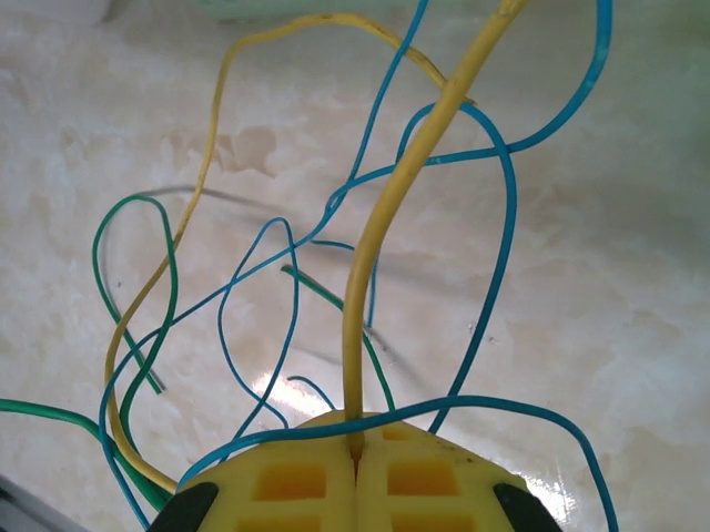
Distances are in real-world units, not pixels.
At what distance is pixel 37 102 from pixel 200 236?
17.4 cm

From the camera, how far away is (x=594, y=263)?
0.614 ft

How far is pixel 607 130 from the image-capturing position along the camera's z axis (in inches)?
7.25

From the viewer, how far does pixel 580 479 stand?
0.191m

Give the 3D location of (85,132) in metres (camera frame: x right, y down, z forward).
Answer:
(-0.182, -0.093, 0.292)

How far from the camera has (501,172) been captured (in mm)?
199

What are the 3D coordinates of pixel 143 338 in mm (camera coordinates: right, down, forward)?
(-135, 43, 277)

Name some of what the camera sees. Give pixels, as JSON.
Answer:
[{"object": "yellow cable", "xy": [369, 242]}]

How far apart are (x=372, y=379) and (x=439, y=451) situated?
6.02 inches

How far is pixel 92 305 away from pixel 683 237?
33.5 cm

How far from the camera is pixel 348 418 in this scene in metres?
0.082

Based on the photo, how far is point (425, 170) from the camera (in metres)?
0.212

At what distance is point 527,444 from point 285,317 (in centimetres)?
13.6

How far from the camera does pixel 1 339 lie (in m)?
0.328

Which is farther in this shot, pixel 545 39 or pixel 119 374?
pixel 119 374

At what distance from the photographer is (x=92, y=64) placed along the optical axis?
0.288 metres

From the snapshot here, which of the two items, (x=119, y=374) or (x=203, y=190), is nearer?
(x=203, y=190)

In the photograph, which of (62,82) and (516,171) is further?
(62,82)
